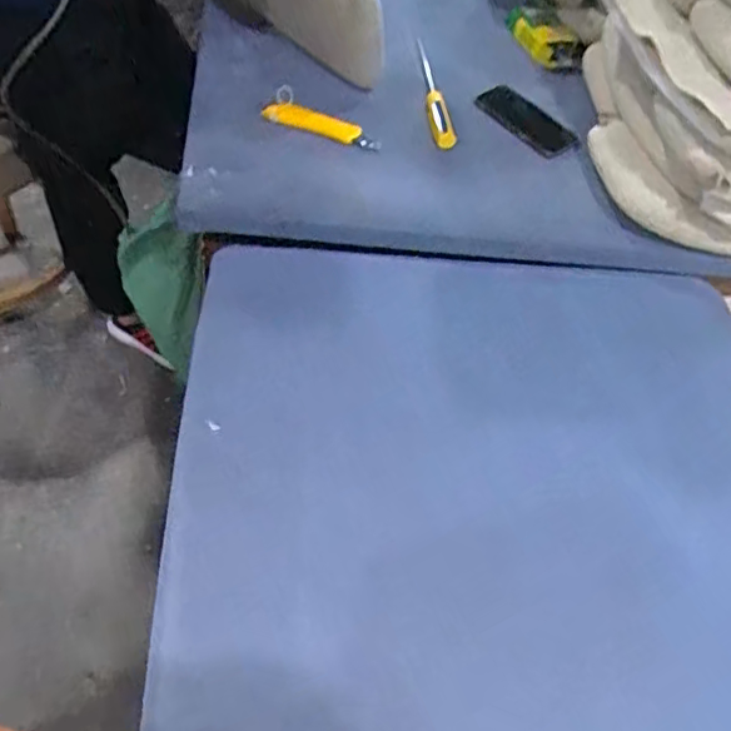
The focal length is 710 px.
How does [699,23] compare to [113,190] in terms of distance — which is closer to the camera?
[699,23]

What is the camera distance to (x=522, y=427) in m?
0.797

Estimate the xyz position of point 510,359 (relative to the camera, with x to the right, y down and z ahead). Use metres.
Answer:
(0.174, -0.007, 0.851)

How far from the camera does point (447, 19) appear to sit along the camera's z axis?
3.633ft

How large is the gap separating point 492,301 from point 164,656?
55.5 cm

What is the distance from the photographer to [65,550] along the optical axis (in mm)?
1423

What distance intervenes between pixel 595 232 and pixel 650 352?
7.74 inches

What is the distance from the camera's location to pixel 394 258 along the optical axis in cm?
91.8

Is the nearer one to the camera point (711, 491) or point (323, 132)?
point (711, 491)

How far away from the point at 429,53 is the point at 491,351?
479mm

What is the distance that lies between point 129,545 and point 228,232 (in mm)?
786

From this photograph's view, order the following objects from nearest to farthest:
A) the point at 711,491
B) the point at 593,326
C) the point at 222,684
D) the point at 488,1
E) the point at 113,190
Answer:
the point at 222,684 → the point at 711,491 → the point at 593,326 → the point at 488,1 → the point at 113,190

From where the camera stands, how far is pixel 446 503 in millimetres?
753

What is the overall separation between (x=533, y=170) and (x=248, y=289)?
46.8 centimetres

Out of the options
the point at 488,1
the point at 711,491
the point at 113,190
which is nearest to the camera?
the point at 711,491

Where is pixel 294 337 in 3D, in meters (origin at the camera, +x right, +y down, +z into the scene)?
(-0.082, -0.033, 0.819)

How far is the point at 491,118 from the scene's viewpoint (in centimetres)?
106.0

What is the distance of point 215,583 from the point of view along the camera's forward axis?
0.669 meters

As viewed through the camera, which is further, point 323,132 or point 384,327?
point 323,132

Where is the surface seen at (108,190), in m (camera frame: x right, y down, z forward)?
(-0.606, -0.412, 1.671)

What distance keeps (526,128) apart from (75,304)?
116.7 centimetres

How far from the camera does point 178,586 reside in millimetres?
656

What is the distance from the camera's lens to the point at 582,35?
114.8cm
